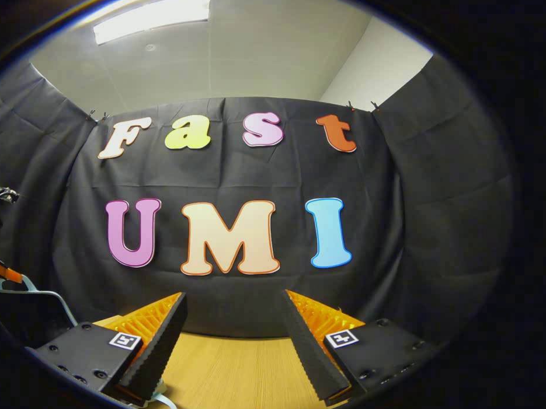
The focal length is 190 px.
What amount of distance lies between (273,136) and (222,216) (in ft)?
1.585

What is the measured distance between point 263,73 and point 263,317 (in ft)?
7.697

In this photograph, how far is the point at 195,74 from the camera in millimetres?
1439

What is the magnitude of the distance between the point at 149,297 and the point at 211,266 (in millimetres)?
292

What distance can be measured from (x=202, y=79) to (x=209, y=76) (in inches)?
3.88

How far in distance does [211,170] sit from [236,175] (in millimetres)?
106

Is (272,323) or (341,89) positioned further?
(341,89)

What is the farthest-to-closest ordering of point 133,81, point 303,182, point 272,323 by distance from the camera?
point 133,81
point 303,182
point 272,323

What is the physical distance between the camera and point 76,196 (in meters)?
0.511

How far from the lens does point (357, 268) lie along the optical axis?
68.9cm

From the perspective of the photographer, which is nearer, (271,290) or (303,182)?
(271,290)

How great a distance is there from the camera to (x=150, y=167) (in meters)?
0.668

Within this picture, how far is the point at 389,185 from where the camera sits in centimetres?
83.3

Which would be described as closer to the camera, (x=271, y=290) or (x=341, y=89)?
(x=271, y=290)

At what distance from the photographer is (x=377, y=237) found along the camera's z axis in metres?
0.748

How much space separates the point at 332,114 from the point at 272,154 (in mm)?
515

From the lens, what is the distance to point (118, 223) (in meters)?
0.543

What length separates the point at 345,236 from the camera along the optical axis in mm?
724

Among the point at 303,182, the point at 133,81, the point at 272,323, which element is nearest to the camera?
the point at 272,323

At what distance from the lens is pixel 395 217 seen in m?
0.794

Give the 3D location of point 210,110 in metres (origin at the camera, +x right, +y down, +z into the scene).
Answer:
(-0.298, -0.564, 0.825)

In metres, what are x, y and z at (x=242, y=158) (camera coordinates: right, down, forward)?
(-0.126, -0.224, 0.770)

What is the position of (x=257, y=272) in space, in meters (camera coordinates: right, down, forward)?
(-0.046, 0.274, 0.622)
